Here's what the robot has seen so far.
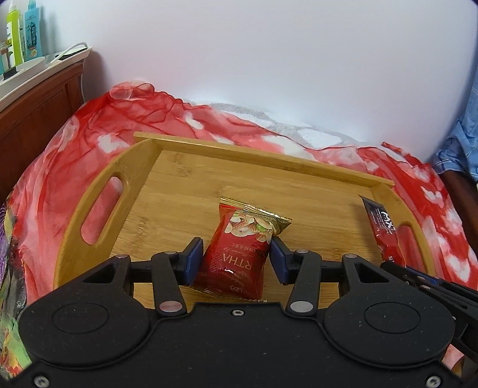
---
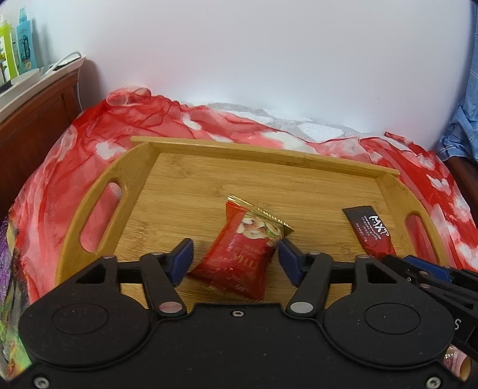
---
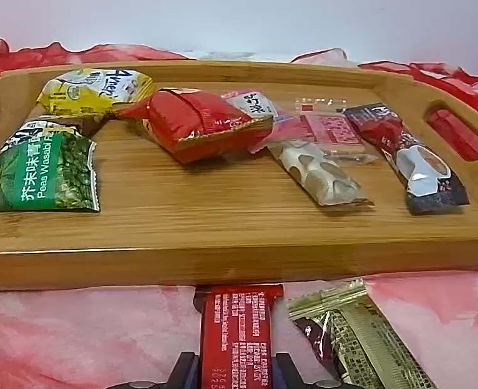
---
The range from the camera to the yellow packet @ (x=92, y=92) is 318 mm.
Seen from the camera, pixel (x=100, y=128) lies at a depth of 312 mm.
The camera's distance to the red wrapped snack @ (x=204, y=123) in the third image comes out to 251 mm.
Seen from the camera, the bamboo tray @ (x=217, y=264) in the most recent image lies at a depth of 192 mm.
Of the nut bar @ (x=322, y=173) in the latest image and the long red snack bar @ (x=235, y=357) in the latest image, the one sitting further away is the nut bar.
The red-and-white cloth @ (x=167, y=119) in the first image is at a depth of 351 mm.
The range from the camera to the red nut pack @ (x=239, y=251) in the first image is 138 mm.
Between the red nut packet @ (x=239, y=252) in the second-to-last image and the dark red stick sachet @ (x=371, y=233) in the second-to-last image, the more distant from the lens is the dark red stick sachet.
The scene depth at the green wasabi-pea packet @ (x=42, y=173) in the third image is 227 mm.
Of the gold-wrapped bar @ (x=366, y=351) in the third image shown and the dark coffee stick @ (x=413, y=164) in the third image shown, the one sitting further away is the dark coffee stick.
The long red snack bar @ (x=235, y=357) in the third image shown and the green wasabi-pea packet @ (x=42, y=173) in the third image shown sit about 144 mm from each other.
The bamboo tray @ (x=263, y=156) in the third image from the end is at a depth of 278 mm.
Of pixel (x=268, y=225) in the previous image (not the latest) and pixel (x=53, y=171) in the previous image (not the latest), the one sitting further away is pixel (x=53, y=171) in the previous image (not the latest).
